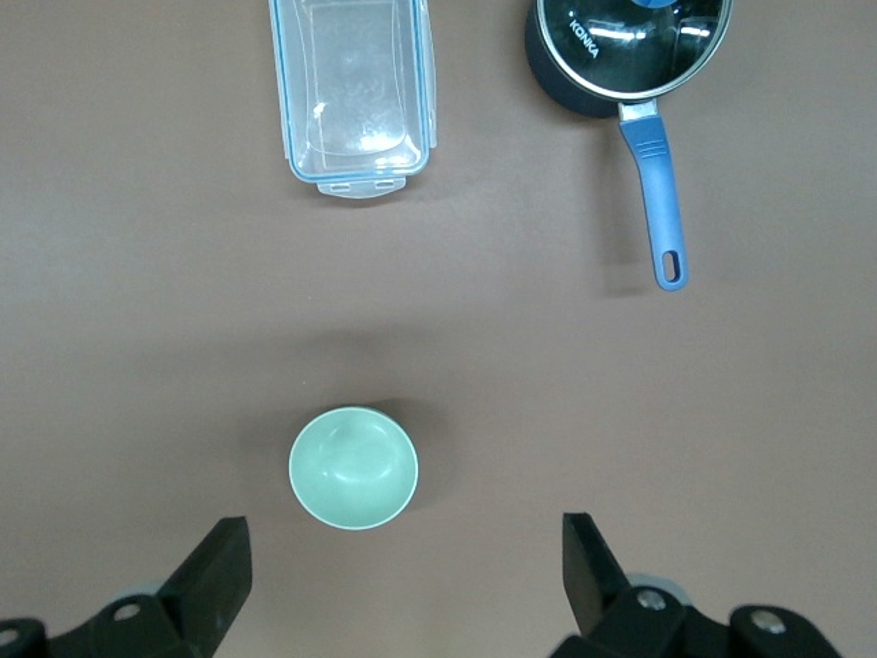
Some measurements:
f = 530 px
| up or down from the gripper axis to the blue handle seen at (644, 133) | up |
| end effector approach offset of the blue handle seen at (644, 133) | 31.5 cm |
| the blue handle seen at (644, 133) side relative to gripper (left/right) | right |
